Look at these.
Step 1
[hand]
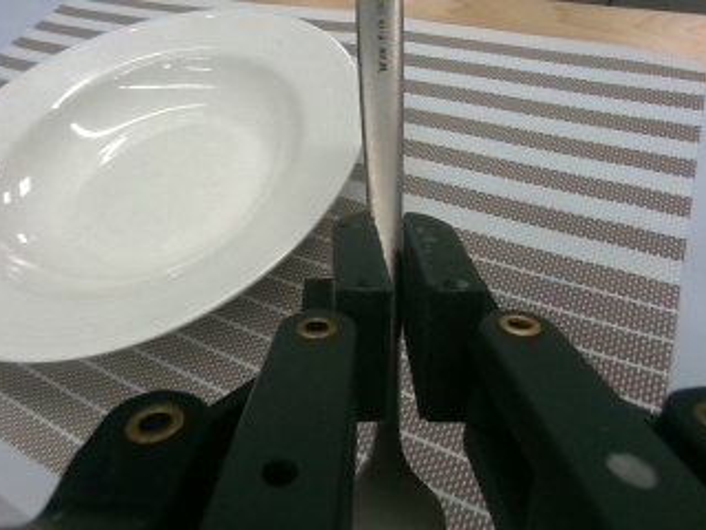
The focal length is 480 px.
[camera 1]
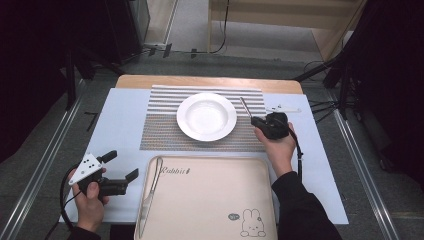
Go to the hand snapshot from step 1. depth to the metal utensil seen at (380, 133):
10.2 centimeters.
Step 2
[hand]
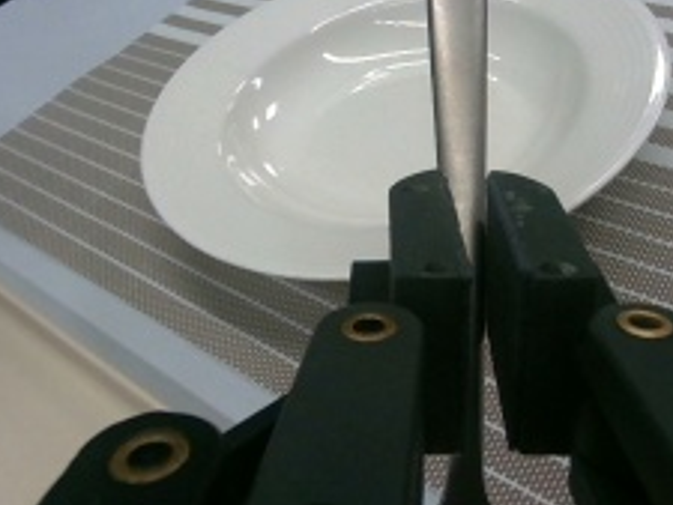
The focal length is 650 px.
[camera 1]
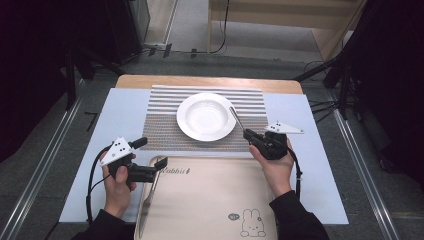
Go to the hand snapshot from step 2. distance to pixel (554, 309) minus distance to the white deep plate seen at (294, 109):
-23.4 centimeters.
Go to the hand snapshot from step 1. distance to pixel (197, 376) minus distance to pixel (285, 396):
12.5 centimeters.
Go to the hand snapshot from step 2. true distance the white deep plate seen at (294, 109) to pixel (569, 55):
12.7 centimeters.
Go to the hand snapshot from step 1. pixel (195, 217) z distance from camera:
22.2 centimeters.
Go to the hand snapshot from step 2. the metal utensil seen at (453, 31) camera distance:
10.0 centimeters.
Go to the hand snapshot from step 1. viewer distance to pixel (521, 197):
21.2 centimeters.
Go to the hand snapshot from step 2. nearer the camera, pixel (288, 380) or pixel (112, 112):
Pixel (288, 380).
